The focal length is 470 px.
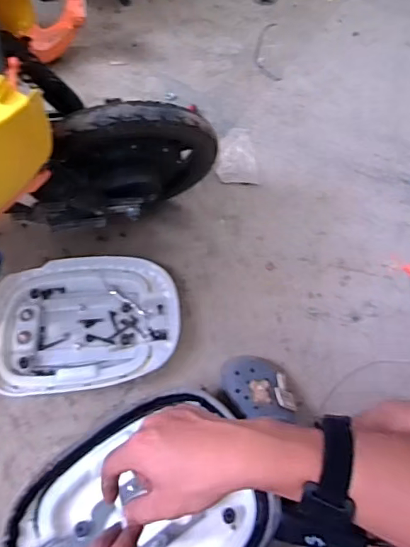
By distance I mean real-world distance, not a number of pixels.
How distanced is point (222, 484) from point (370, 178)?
950 millimetres

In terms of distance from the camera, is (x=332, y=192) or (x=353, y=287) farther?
(x=332, y=192)

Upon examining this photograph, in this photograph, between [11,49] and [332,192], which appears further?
[332,192]

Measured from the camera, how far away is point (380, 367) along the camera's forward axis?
91.8 centimetres

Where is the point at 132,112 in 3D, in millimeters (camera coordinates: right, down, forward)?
(-117, -265, 737)

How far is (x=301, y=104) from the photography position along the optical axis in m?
1.286

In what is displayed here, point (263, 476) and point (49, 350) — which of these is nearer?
point (263, 476)

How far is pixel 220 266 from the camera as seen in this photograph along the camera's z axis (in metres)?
1.008

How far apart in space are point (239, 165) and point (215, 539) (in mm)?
776

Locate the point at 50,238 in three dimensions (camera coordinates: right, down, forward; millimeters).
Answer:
(-341, -86, 1048)

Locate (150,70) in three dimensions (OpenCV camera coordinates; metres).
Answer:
(-0.165, -0.617, 1.351)

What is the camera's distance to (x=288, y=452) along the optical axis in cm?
37.0

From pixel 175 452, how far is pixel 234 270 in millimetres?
640

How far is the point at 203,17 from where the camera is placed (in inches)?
59.27

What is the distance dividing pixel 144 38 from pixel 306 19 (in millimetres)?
559

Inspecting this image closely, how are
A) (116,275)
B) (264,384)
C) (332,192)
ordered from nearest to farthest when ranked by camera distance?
(264,384) < (116,275) < (332,192)

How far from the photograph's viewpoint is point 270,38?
1446 mm

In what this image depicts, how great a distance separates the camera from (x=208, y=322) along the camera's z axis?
0.955 meters

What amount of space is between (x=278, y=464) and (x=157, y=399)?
17.48 inches

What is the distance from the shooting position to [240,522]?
72.8 centimetres

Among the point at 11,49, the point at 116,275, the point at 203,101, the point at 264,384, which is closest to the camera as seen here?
the point at 11,49

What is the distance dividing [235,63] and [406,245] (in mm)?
746

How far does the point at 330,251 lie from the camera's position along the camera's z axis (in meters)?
1.044
